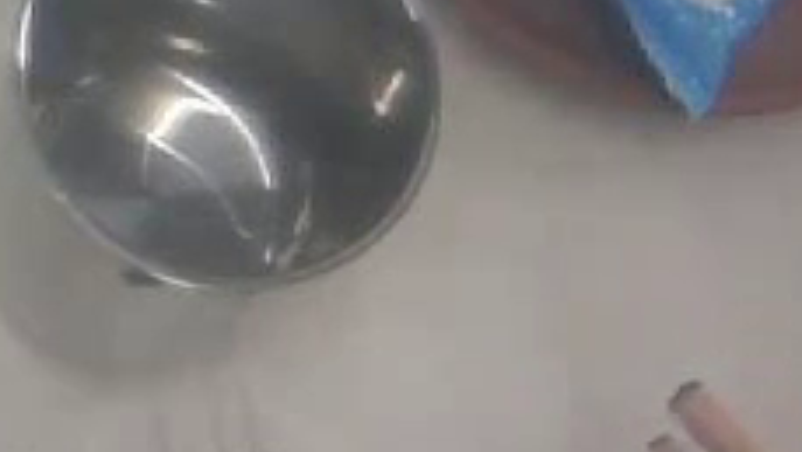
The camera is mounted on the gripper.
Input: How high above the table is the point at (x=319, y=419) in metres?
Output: Around 0.000 m.
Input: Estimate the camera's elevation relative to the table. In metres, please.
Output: Around 0.319 m.
